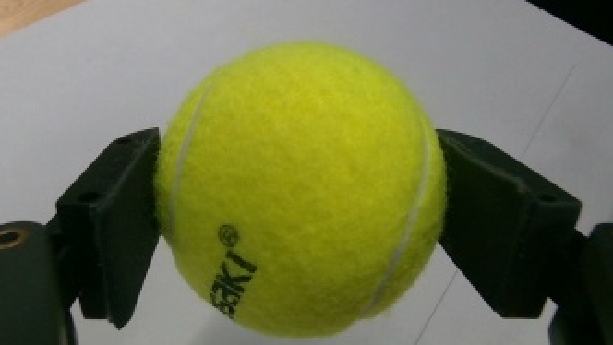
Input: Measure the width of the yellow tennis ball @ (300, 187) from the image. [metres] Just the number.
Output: 0.053
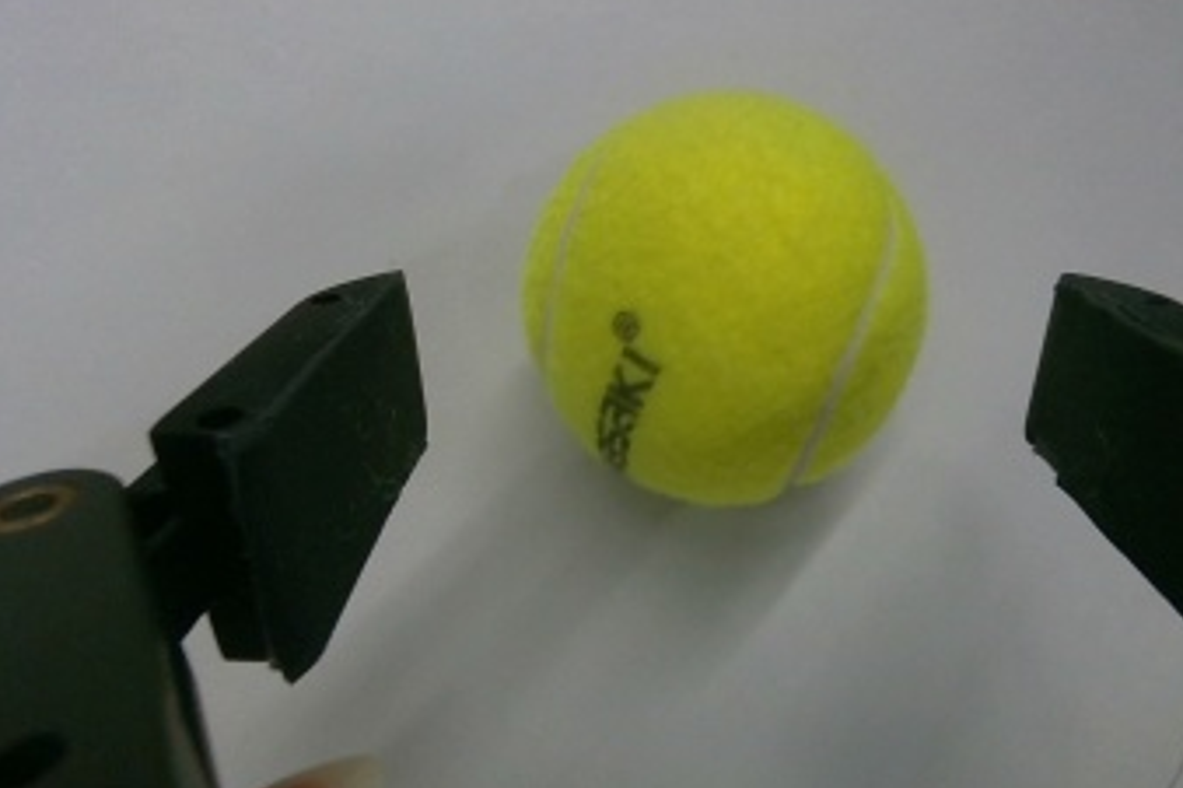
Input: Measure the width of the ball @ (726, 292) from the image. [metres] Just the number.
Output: 0.060
